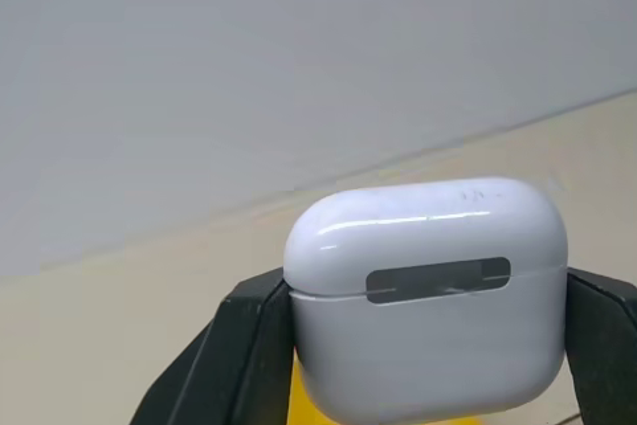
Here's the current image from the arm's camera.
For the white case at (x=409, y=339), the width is 5 centimeters.
